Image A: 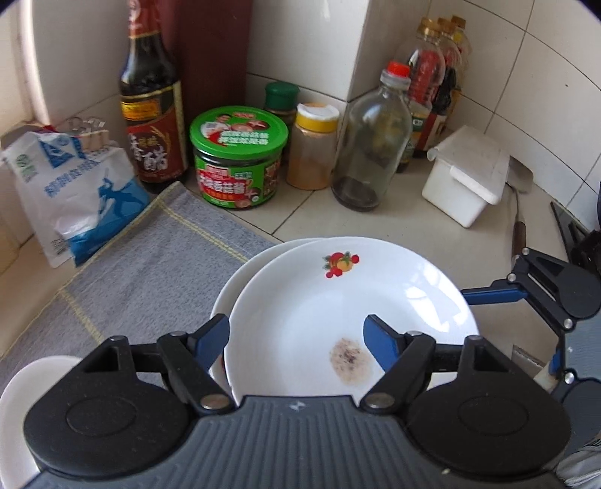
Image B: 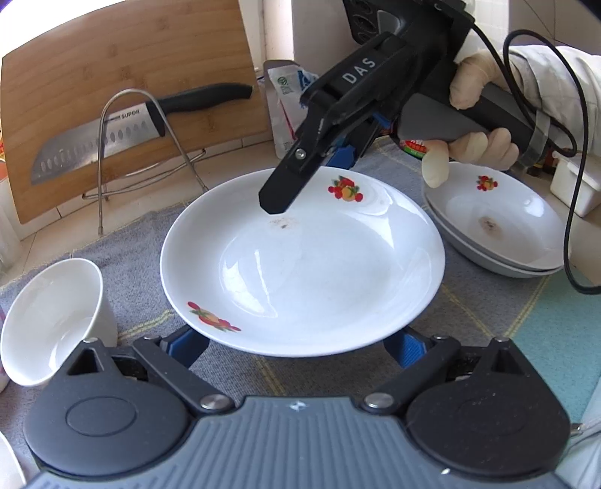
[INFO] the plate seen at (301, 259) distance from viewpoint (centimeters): 19.6
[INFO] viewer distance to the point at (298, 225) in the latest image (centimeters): 22.0
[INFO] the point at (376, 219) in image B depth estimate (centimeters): 20.5
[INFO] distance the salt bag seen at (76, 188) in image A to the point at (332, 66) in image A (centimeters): 30.7
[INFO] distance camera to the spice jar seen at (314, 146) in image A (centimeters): 30.3
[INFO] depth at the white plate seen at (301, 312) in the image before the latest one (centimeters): 20.5
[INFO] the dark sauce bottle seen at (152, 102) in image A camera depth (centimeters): 22.0
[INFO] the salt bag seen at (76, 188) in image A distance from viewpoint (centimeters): 20.7
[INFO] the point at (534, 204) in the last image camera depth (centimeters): 24.9
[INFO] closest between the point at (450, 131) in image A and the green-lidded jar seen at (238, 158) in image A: green-lidded jar seen at (238, 158) in image A
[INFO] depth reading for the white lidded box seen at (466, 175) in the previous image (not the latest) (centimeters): 29.4
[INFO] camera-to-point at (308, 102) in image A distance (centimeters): 32.0
